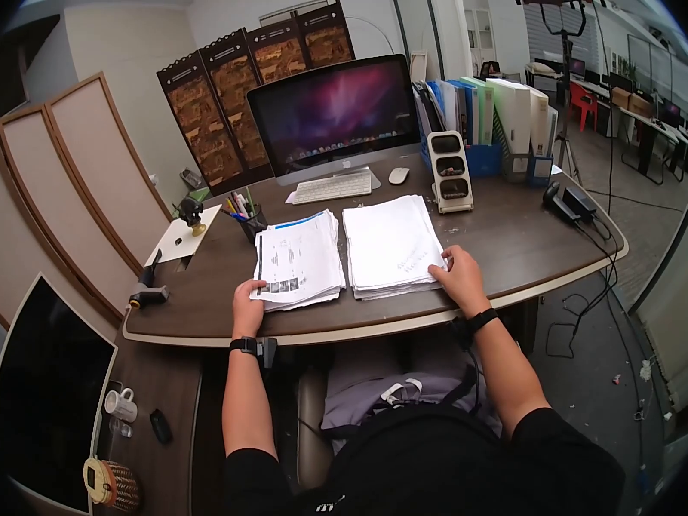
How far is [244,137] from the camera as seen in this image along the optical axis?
2394 millimetres

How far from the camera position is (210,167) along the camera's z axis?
2.502 m

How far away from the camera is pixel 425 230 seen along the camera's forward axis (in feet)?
2.121

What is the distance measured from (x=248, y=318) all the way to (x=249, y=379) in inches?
5.44

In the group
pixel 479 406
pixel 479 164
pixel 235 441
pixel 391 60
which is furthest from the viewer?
pixel 479 164

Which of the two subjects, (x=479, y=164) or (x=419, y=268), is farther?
(x=479, y=164)

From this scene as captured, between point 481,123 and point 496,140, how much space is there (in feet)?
0.294

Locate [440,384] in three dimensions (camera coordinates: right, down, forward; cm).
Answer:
(21.1, 27.7, 50.4)

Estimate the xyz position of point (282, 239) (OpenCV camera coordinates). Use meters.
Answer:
(-0.178, -0.052, 0.759)

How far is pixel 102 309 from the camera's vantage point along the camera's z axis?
2.942 ft

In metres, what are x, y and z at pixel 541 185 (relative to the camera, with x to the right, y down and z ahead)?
(0.687, -0.243, 0.705)

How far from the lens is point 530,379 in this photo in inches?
12.56

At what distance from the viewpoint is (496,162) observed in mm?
764

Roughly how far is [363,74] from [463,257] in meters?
0.610

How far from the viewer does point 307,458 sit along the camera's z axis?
488mm

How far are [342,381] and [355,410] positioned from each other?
0.103m

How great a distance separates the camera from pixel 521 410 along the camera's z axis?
0.302 metres

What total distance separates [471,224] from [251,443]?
28.19 inches

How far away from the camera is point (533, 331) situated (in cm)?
84.0

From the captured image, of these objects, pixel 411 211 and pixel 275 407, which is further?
pixel 275 407

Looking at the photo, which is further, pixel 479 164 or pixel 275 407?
pixel 275 407

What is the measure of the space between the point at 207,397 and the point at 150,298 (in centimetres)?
38.4

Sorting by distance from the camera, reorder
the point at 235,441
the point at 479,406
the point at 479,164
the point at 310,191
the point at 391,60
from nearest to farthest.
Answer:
1. the point at 235,441
2. the point at 479,406
3. the point at 391,60
4. the point at 479,164
5. the point at 310,191
